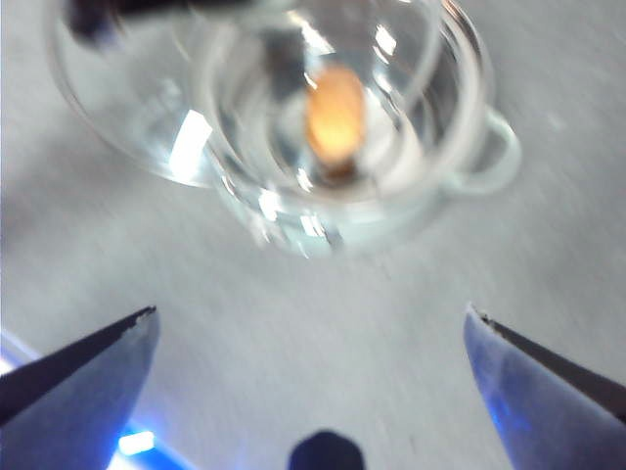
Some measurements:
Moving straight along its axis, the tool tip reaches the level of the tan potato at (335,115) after 28.3 centimetres.
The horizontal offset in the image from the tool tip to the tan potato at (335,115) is 1.3 centimetres right.
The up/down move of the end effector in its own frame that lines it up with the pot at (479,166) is 3.3 centimetres down.
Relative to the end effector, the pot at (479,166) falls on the right.
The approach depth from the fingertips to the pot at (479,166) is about 35.4 centimetres.
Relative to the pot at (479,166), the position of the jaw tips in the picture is lower.
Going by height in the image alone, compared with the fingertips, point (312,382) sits lower.
